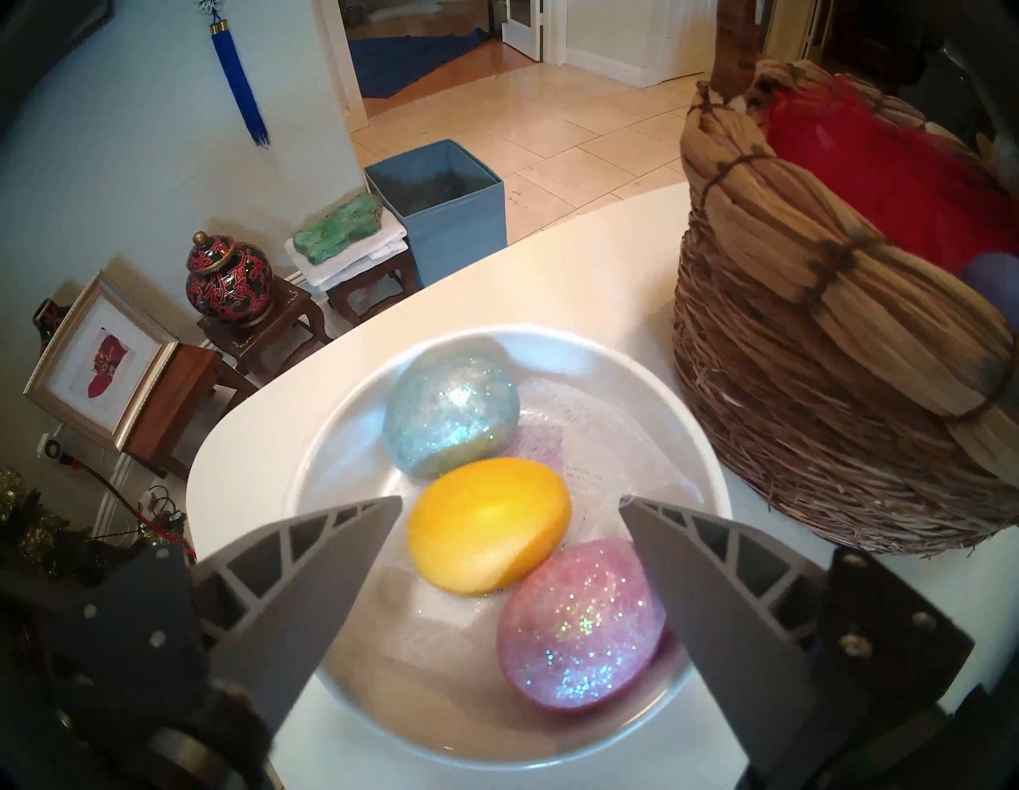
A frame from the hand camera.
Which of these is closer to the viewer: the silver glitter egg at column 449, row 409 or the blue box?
the silver glitter egg
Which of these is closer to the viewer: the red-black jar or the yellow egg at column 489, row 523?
the yellow egg
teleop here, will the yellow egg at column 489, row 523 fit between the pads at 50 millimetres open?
yes
